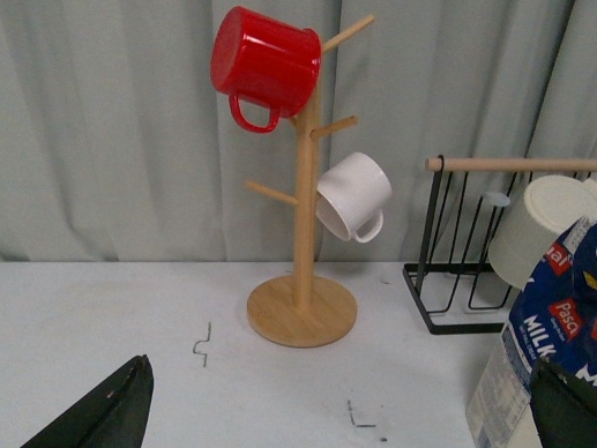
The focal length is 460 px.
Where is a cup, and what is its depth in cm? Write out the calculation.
Pixel: (266, 60)
Endpoints: (211, 58), (311, 90)
Apparent size = sqrt((311 - 211)^2 + (90 - 58)^2) = 105 px
Actual size ≈ 8.7 cm
Distance from the camera = focal length * actual size / apparent size = 460 * 8.7 / 105 = 38.1 cm
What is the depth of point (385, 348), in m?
0.48
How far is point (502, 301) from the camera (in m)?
0.55
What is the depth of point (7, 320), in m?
0.51
